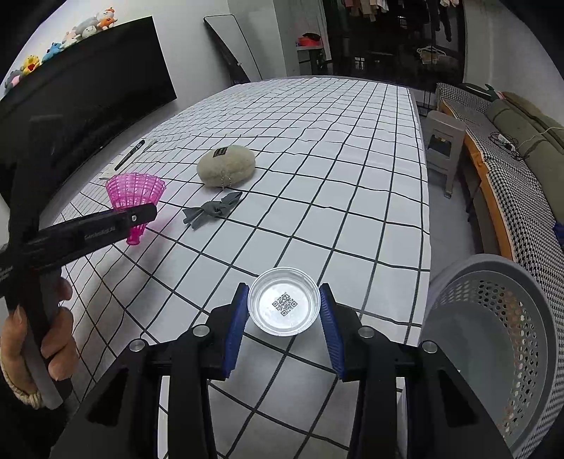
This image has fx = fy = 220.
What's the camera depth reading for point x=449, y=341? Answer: 0.283m
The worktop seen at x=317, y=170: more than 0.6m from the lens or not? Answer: No
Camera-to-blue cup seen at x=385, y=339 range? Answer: Can't see any blue cup
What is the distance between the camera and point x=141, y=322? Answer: 0.160m
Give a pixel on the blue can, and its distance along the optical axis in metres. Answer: Blue can not found
